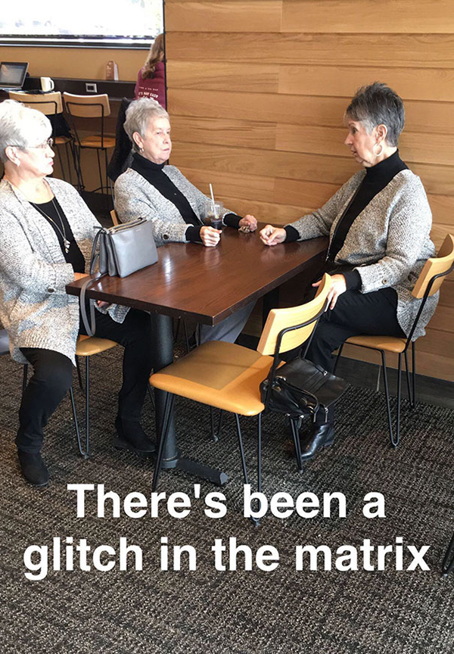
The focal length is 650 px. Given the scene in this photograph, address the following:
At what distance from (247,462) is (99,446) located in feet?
1.95

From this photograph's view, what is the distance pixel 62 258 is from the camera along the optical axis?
2.42m

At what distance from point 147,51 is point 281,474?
4.99 m

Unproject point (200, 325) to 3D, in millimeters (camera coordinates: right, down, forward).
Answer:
(-116, -8, 2863)

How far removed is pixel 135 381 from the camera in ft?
8.25

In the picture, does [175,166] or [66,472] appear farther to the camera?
[175,166]

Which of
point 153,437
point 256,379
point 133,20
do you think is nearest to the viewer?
point 256,379

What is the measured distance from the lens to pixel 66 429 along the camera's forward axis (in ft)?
8.87

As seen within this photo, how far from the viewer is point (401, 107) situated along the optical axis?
2441 mm

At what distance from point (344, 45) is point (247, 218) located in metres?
0.80

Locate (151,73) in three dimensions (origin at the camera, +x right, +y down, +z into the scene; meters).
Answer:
(-0.49, -1.64, 4.16)

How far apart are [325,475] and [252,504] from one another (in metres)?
0.34

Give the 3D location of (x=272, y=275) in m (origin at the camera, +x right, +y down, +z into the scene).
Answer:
(0.16, -0.18, 2.27)

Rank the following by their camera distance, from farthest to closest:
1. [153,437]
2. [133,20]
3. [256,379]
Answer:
[133,20], [153,437], [256,379]

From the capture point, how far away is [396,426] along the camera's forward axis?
2758mm

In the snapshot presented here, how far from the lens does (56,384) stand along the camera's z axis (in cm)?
224

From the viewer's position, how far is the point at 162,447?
2275 mm

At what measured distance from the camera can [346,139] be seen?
2525 mm

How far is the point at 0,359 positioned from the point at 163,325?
55.2 inches

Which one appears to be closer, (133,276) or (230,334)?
(133,276)

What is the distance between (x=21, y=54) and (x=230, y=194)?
5156 millimetres

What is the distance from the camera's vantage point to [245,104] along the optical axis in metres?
2.92

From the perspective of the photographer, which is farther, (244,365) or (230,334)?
(230,334)
